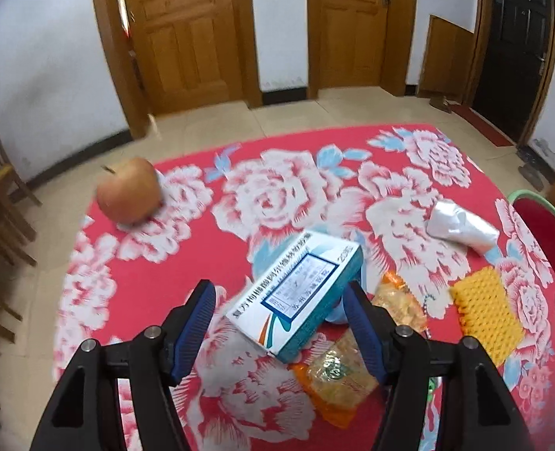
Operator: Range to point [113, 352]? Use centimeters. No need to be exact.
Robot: approximately 6 cm
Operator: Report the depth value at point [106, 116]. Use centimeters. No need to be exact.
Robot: approximately 125 cm
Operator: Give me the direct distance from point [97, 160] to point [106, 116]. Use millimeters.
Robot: approximately 346 mm
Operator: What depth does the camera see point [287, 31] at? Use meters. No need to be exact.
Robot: approximately 1.19 m
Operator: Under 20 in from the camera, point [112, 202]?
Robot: yes
